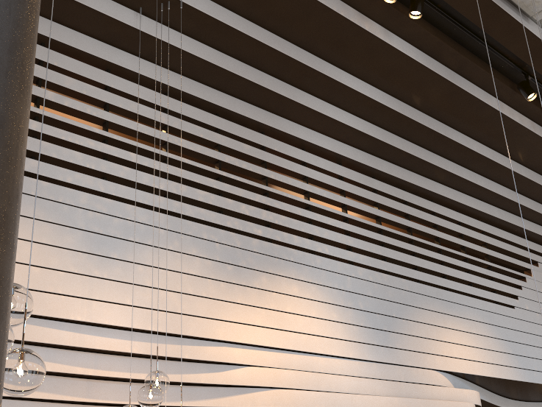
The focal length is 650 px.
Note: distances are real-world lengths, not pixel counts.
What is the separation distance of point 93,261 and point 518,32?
487 cm

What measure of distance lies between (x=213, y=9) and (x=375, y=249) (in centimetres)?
318

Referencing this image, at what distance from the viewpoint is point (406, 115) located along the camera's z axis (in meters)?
7.48

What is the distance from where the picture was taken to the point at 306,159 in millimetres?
7235

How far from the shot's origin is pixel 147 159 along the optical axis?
5669mm

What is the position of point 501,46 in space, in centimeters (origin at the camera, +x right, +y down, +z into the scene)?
(253, -172, 722)

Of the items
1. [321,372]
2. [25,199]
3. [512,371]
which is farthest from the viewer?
[512,371]

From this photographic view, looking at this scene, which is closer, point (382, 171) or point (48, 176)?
point (48, 176)

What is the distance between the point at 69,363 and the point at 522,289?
7.04m

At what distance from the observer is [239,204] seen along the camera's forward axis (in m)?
6.21

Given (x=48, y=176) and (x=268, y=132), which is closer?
(x=48, y=176)

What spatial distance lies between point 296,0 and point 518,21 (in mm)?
2370

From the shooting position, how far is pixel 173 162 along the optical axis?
5981 mm

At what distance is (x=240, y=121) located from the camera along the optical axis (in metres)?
6.75

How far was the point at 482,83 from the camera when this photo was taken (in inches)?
299

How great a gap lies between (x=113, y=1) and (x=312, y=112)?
2359 mm

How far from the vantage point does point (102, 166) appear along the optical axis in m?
5.34

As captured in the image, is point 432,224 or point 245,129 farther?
point 432,224

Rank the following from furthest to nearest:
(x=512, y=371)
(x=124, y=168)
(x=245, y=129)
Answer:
(x=512, y=371)
(x=245, y=129)
(x=124, y=168)

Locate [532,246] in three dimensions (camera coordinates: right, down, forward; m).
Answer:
(4.15, 0.68, 10.20)

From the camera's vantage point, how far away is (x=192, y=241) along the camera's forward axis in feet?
18.6

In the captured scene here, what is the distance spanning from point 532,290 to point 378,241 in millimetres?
3500

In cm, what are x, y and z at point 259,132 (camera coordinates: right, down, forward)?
(-12, -75, 697)
